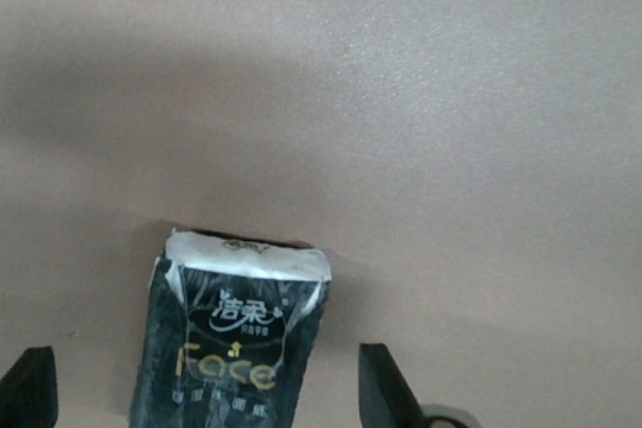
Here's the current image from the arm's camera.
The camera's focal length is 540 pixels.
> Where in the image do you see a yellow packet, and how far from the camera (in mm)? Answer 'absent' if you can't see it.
absent
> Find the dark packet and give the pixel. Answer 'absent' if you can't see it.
227,367
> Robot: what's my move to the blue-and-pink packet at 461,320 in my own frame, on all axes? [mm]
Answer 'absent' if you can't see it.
absent
